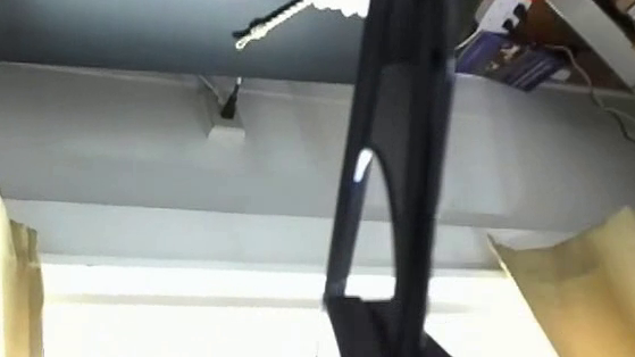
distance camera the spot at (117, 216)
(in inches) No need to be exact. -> 53 in
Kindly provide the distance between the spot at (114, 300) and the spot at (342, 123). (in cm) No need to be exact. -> 74 cm
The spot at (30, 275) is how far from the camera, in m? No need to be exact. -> 1.10 m
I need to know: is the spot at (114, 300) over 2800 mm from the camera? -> No
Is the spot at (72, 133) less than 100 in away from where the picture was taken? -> Yes
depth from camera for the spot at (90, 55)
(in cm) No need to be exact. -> 133 cm
